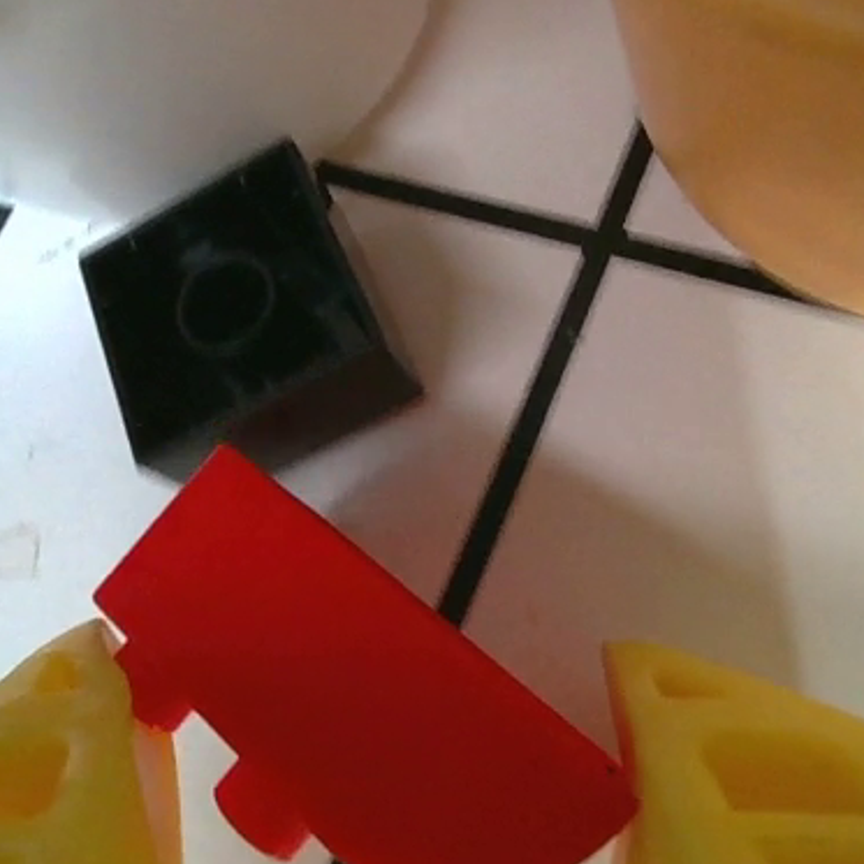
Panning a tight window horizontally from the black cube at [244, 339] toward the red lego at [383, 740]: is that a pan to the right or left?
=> Right.
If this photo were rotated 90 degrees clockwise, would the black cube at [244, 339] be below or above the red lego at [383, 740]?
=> Above.
